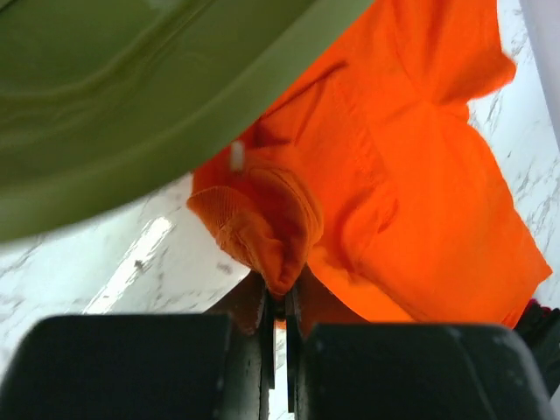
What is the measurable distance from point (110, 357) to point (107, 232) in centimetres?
20.5

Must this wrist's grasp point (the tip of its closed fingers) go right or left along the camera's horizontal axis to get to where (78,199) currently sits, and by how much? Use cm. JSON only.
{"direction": "left", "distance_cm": 3.2}

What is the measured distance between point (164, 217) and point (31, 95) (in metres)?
0.098

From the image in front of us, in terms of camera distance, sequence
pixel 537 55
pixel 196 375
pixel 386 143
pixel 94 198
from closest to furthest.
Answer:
pixel 196 375, pixel 94 198, pixel 386 143, pixel 537 55

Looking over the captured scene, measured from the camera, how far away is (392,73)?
29.4 cm

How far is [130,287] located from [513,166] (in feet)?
1.527

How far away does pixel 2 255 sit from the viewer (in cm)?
18.9

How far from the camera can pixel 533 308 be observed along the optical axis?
1.847 feet

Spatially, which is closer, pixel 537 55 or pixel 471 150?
pixel 471 150

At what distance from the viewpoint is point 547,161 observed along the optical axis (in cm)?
48.5

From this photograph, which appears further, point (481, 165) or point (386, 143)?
point (481, 165)

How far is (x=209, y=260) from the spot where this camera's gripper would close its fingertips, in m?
0.121

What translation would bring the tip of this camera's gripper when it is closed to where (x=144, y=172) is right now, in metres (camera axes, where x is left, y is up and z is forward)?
(0.022, 0.025, -0.090)

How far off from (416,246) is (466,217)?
81 mm

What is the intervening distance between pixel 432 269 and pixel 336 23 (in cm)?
37.0

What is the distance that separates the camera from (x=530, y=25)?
37.4 cm

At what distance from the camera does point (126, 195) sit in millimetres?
59

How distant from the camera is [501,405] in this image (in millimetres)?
29

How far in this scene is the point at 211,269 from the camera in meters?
0.259

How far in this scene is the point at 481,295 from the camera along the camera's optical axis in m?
0.448

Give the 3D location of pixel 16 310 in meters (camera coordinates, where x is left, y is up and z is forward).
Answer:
(0.159, -0.058, 0.201)

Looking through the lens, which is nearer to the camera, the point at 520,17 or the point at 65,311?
the point at 65,311

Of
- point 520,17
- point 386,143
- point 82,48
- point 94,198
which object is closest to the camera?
point 94,198

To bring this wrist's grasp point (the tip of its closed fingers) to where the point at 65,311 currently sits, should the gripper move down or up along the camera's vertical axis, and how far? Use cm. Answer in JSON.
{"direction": "down", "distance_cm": 4.4}

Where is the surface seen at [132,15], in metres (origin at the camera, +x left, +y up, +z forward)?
(0.080, 0.103, 0.178)

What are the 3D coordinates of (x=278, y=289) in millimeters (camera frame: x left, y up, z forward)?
(2, -22, 96)

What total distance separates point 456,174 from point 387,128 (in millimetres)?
115
